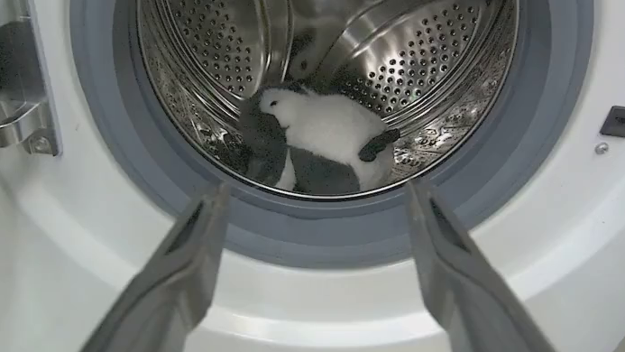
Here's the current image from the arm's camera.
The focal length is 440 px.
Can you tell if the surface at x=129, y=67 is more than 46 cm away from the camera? No
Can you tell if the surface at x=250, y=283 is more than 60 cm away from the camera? No
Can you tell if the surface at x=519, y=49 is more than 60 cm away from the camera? No
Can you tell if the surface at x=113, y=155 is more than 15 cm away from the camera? Yes
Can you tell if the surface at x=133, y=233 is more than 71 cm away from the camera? No
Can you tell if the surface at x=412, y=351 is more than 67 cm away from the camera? No
